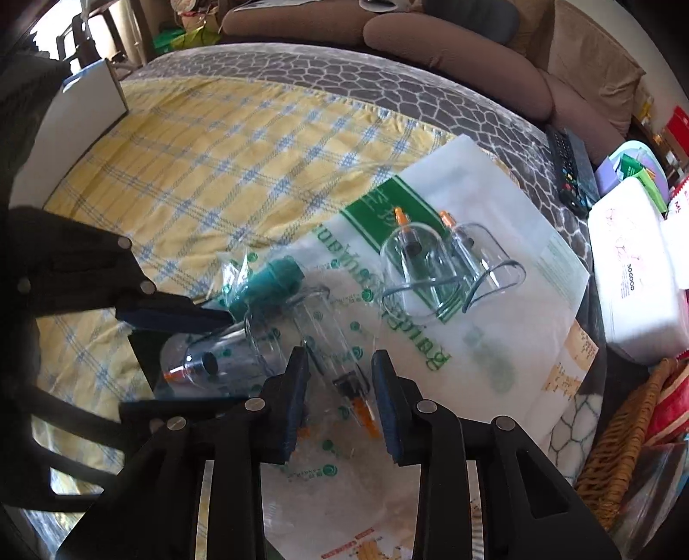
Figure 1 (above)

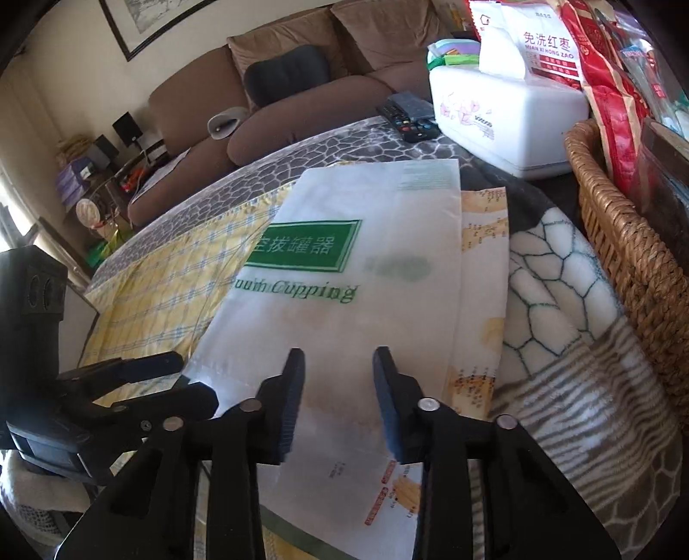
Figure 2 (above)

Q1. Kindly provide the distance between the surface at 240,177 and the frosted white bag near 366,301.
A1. 39 cm.

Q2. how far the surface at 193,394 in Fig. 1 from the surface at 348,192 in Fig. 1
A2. 16 cm.

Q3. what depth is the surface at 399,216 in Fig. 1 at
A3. 16 cm.

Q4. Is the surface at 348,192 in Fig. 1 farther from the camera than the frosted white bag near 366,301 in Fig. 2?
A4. Yes.

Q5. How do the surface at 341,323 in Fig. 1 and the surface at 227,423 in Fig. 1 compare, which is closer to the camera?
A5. The surface at 227,423 in Fig. 1.

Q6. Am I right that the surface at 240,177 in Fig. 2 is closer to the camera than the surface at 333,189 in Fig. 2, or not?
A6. No.

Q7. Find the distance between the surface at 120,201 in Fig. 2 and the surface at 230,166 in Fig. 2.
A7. 64 cm.

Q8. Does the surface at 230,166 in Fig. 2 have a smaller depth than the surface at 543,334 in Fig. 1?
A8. No.

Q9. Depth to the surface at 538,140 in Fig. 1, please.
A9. 25 cm.

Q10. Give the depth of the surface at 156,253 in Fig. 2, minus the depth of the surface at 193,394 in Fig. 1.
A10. 24 cm.

